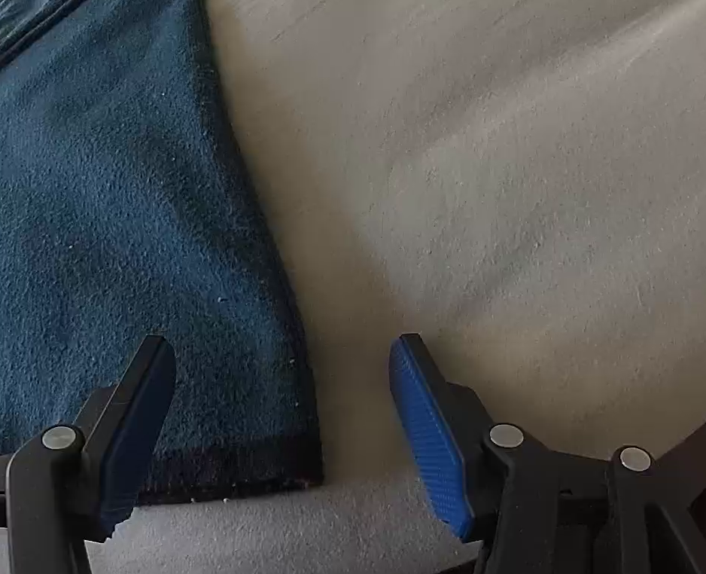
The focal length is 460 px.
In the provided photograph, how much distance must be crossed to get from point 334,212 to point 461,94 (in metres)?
0.057

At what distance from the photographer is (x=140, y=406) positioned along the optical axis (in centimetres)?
8.8

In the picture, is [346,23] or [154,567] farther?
[346,23]

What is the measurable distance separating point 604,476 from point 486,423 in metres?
0.027

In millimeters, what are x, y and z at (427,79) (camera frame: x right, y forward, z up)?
(27, 144, 68)

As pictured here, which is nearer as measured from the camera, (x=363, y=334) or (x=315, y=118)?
(x=363, y=334)

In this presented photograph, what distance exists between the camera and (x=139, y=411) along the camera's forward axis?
0.087m

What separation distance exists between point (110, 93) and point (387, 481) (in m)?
0.208

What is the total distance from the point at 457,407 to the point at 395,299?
43 mm

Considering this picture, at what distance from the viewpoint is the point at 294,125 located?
0.155 metres

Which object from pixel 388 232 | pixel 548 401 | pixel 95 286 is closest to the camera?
pixel 548 401

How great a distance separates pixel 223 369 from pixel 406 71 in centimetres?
11.5

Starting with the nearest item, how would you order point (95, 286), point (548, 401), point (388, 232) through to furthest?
1. point (548, 401)
2. point (388, 232)
3. point (95, 286)

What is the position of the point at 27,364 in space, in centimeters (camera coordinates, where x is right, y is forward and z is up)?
(-13.4, 15.9, -3.7)

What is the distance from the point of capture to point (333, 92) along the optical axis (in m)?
0.155

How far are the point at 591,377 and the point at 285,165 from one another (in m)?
0.115

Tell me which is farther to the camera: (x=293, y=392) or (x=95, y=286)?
(x=95, y=286)

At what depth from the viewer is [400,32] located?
153 millimetres

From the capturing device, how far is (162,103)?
0.174 meters

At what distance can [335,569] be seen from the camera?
11.2cm

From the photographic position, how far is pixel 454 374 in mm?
118

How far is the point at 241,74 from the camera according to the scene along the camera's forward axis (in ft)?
0.562

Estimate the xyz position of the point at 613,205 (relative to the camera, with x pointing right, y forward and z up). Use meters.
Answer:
(0.074, 0.115, 0.020)
